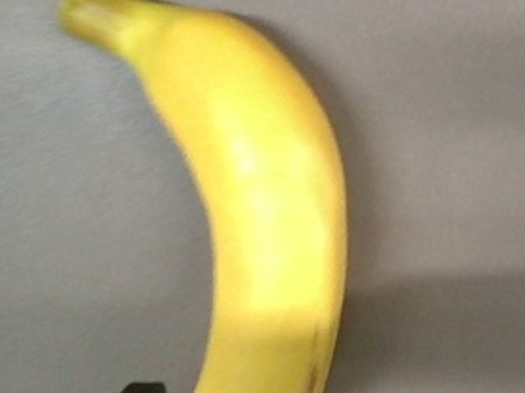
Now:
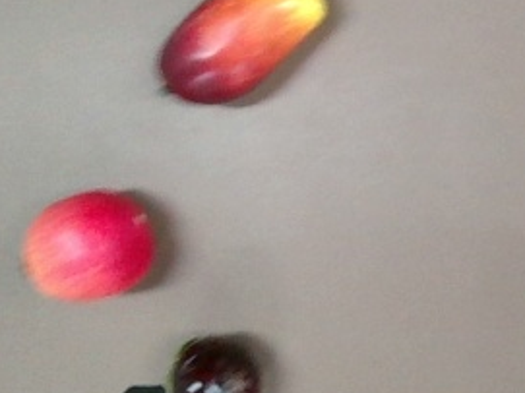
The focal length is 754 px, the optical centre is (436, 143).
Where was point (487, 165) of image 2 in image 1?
[359, 186]
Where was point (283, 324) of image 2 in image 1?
out of view
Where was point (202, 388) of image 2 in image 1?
out of view
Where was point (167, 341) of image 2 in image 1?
out of view
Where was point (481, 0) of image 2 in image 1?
out of view
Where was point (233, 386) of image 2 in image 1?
out of view
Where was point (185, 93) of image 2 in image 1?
out of view
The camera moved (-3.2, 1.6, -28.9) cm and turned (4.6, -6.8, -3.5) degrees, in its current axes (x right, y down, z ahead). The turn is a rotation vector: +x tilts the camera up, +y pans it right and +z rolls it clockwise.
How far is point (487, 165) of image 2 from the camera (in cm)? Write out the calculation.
In image 1: (359, 186)
Lens distortion: small
Without the rotation = (359, 186) rotated by (-4.6, 6.8, 3.5) degrees = (444, 245)
Shift in y = 245 - 165 = 80 px
Pixels from centre = 245 - 143 = 102 px
Depth = (focal length * move down - pixels from centre * move ahead) / shift = (754 * 1.6 - 102 * (-28.9)) / 80 = (1206.4 - (-2947.8)) / 80 = 4154.2 / 80 = 51.9 cm
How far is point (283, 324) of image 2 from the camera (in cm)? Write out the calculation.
In image 1: out of view, so can't triangulate
Depth: about 53.6 cm
